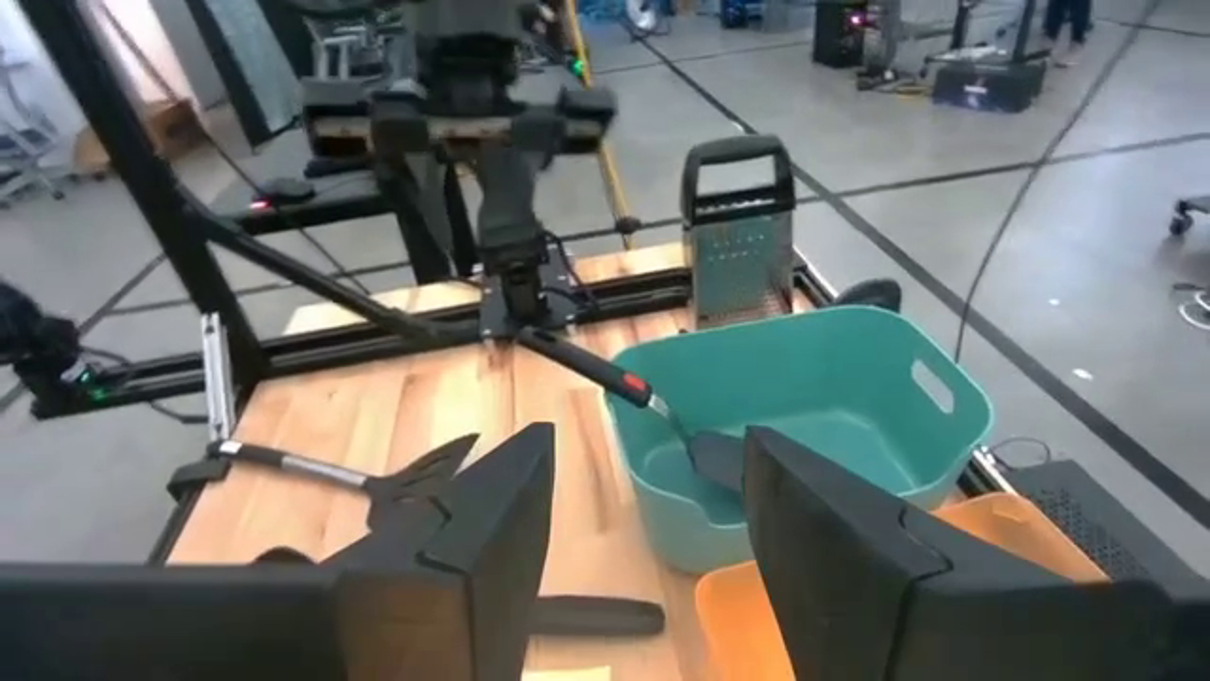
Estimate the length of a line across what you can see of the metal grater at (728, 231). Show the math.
Actual size ≈ 11.3 cm
Edges: (685, 234), (790, 229)
Apparent size = √((790 − 685)² + (234 − 229)²) = 105 px
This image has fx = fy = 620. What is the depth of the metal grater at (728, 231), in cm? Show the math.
Distance = focal length × actual size ÷ apparent size = 620 × 11.3 ÷ 105 = 66.7 cm
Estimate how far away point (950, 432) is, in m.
0.49
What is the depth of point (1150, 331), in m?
1.95
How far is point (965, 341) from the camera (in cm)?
203.0
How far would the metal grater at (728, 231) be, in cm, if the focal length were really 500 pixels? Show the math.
Distance = focal length × actual size ÷ apparent size = 500 × 11.3 ÷ 105 = 53.8 cm
